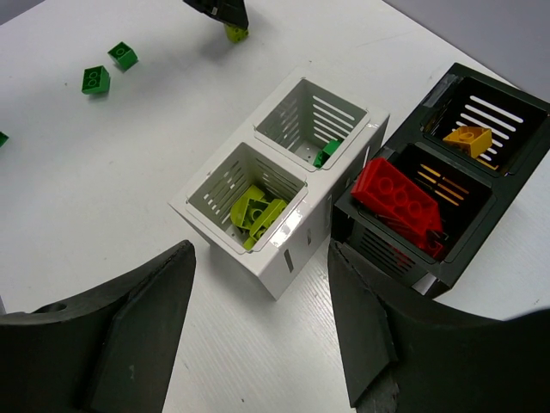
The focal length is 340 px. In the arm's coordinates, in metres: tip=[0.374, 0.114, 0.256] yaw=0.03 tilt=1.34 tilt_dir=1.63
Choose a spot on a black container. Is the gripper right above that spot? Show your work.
Black container: at (474, 191)
Going straight down, the gripper lands at: (293, 322)
Error right in the picture ≈ 0.159 m
Error up in the picture ≈ 0.085 m
Picture right, in the arm's axes = (cos(yaw), sin(yaw)) = (cos(0.03), sin(0.03)) = (1.000, 0.030)
Picture up, in the arm's axes = (-sin(yaw), cos(yaw)) = (-0.030, 1.000)
Move = error right × picture right + error up × picture up = 0.159 × (1.000, 0.030) + 0.085 × (-0.030, 1.000) = (0.156, 0.090) m
Goal = tip + move = (0.374, 0.114) + (0.156, 0.090) = (0.530, 0.204) m
Distance to move = √(0.156² + 0.090²) = 0.180 m
Lined up (within 0.02 m)? 0.180 ≥ 0.02, so no
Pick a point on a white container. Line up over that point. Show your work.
White container: at (270, 154)
Going straight down, the gripper lands at: (293, 322)
Error right in the picture ≈ -0.010 m
Error up in the picture ≈ 0.125 m
Picture right, in the arm's axes = (cos(yaw), sin(yaw)) = (cos(0.03), sin(0.03)) = (1.000, 0.030)
Picture up, in the arm's axes = (-sin(yaw), cos(yaw)) = (-0.030, 1.000)
Move = error right × picture right + error up × picture up = -0.010 × (1.000, 0.030) + 0.125 × (-0.030, 1.000) = (-0.014, 0.125) m
Goal = tip + move = (0.374, 0.114) + (-0.014, 0.125) = (0.360, 0.239) m
Distance to move = √((-0.014)² + 0.125²) = 0.126 m
Lined up before moving (within 0.02 m)? 0.126 ≥ 0.02, so no
